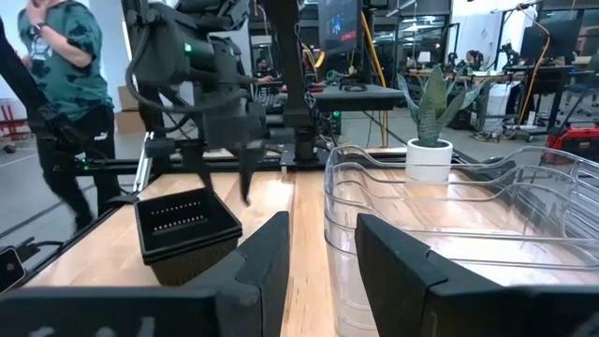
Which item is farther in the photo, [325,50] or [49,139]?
[325,50]

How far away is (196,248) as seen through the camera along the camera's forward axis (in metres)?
0.332

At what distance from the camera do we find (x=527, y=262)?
1.295ft

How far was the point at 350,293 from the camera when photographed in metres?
0.352

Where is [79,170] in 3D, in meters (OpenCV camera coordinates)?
(-0.546, 0.002, 0.750)

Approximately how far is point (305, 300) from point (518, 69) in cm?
434.0

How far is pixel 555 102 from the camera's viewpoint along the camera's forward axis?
3.436m

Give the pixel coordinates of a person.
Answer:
[56, 103]

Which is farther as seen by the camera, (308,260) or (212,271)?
(308,260)

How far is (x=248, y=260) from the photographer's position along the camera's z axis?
0.068 meters

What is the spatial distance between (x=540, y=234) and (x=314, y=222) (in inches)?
13.70

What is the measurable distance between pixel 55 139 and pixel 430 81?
85.1cm

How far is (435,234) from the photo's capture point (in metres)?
0.452

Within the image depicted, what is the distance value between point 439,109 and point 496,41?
4.487 metres

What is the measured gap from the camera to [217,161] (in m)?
0.775

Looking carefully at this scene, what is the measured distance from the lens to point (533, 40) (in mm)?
3552

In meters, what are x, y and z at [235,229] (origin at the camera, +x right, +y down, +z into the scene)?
(-0.072, 0.069, 0.351)

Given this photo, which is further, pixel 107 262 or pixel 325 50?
pixel 325 50
